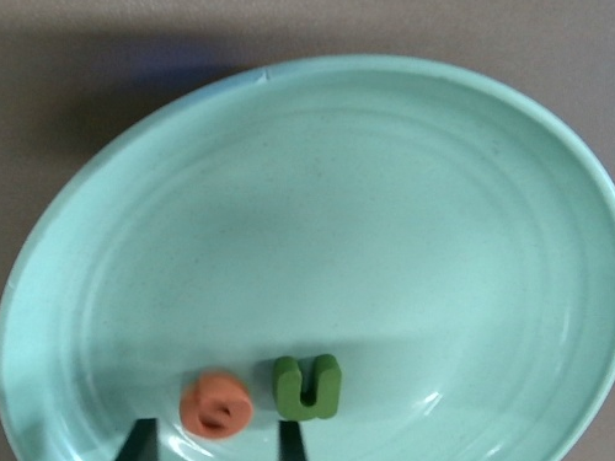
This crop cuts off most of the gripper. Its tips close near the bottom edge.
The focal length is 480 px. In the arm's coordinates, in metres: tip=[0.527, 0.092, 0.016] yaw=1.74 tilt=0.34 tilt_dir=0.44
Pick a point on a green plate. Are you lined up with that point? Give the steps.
Green plate: at (495, 199)
Spot straight below the gripper: (219, 433)
Offset right in the picture ≈ 0.089 m
Offset up in the picture ≈ 0.081 m
Picture right, in the arm's axes = (cos(yaw), sin(yaw)) = (cos(1.74), sin(1.74)) = (-0.168, 0.986)
Picture up, in the arm's axes = (-sin(yaw), cos(yaw)) = (-0.986, -0.168)
Move = offset right × picture right + offset up × picture up = 0.089 × (-0.168, 0.986) + 0.081 × (-0.986, -0.168) = (-0.095, 0.074) m
New position = tip + move = (0.527, 0.092) + (-0.095, 0.074) = (0.432, 0.166) m
Length of the move = √((-0.095)² + 0.074²) = 0.120 m
Lined up (within 0.02 m)? 0.120 ≥ 0.02, so no
